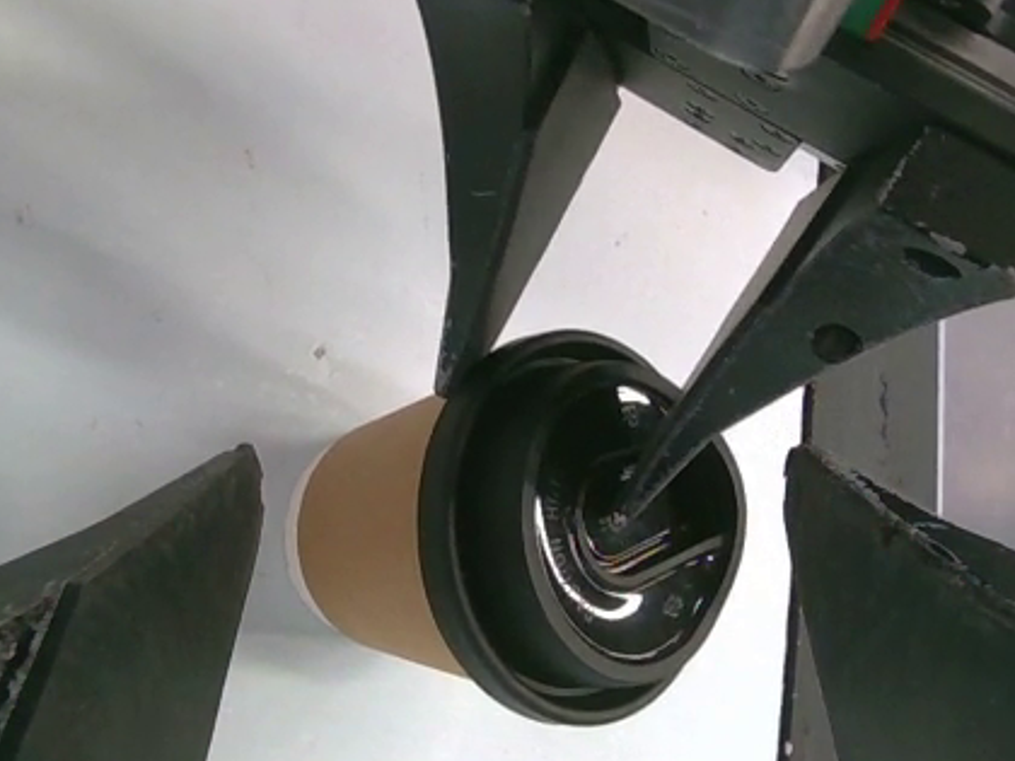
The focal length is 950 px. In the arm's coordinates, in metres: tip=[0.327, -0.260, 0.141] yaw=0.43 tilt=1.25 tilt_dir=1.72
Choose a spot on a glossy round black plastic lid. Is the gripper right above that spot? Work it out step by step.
Glossy round black plastic lid: at (573, 610)
Where the gripper would land: (202, 532)
Offset right in the image ≈ 0.041 m
Offset up in the image ≈ -0.020 m
Image right, in the arm's axes = (cos(yaw), sin(yaw)) = (cos(0.43), sin(0.43)) = (0.909, 0.417)
Image up, in the arm's axes = (-sin(yaw), cos(yaw)) = (-0.417, 0.909)
Move = offset right * image right + offset up * image up = 0.041 * (0.909, 0.417) + (-0.020) * (-0.417, 0.909) = (0.046, -0.001) m
Goal = tip + move = (0.327, -0.260) + (0.046, -0.001) = (0.373, -0.261) m
Distance to move = sqrt(0.046^2 + (-0.001)^2) = 0.046 m
Lined up (within 0.02 m)? 0.046 >= 0.02, so no
